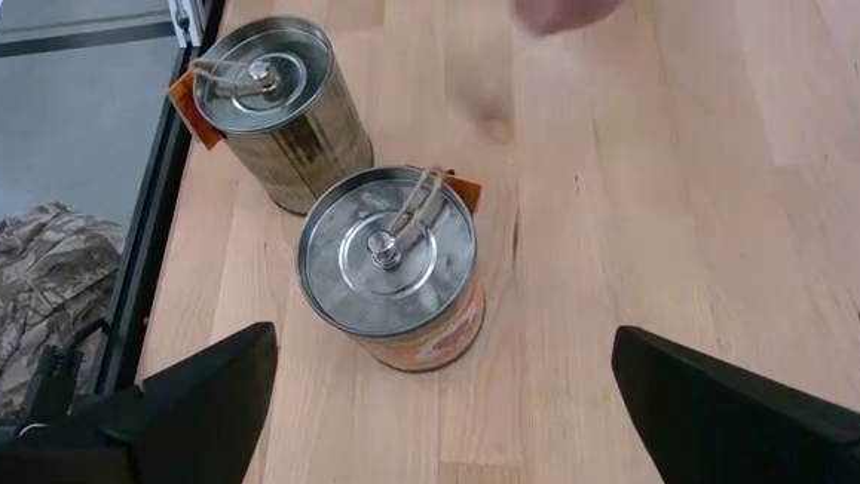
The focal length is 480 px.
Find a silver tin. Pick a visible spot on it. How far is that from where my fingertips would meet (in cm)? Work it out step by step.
Where the fingertips would meet: pixel (452, 348), depth ≈ 10.9 cm
Silver tin: pixel (290, 121), depth ≈ 23.2 cm
Forward = object depth - fingertip depth = 23.2 - 10.9 = 12.3 cm
Right of the fingertips ≈ -6.6 cm
Down from the fingertips ≈ -8.8 cm
Total distance = √(forward² + right² + down²) = √(12.3² + (-6.6)² + (-8.8)²) = 16.5 cm
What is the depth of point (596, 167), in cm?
28.9
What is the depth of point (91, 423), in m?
0.06
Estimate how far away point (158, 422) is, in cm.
6.4
